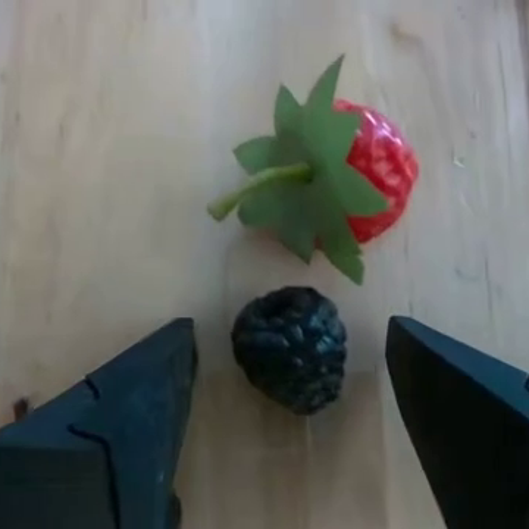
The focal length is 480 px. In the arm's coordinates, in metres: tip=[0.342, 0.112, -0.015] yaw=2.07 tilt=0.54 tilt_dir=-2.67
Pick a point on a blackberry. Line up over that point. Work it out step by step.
Blackberry: at (291, 348)
Going straight down, the gripper lands at: (299, 346)
Error right in the image ≈ -0.004 m
Error up in the image ≈ 0.000 m
Image right, in the arm's axes = (cos(yaw), sin(yaw)) = (cos(2.07), sin(2.07)) = (-0.479, 0.878)
Image up, in the arm's axes = (-sin(yaw), cos(yaw)) = (-0.878, -0.479)
Move = error right · image right + error up · image up = -0.004 · (-0.479, 0.878) + 0.000 · (-0.878, -0.479) = (0.002, -0.004) m
New position = tip + move = (0.342, 0.112) + (0.002, -0.004) = (0.344, 0.108) m
Distance to move = √(0.002² + (-0.004)²) = 0.004 m
Lined up to begin with (within 0.02 m)? 0.004 < 0.02, so yes
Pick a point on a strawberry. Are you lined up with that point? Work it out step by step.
Strawberry: at (365, 166)
Going straight down, the gripper lands at: (299, 346)
Error right in the image ≈ 0.010 m
Error up in the image ≈ 0.032 m
Image right, in the arm's axes = (cos(yaw), sin(yaw)) = (cos(2.07), sin(2.07)) = (-0.479, 0.878)
Image up, in the arm's axes = (-sin(yaw), cos(yaw)) = (-0.878, -0.479)
Move = error right · image right + error up · image up = 0.010 · (-0.479, 0.878) + 0.032 · (-0.878, -0.479) = (-0.033, -0.007) m
New position = tip + move = (0.342, 0.112) + (-0.033, -0.007) = (0.309, 0.105) m
Distance to move = √((-0.033)² + (-0.007)²) = 0.034 m
Lined up (within 0.02 m)? 0.034 ≥ 0.02, so no
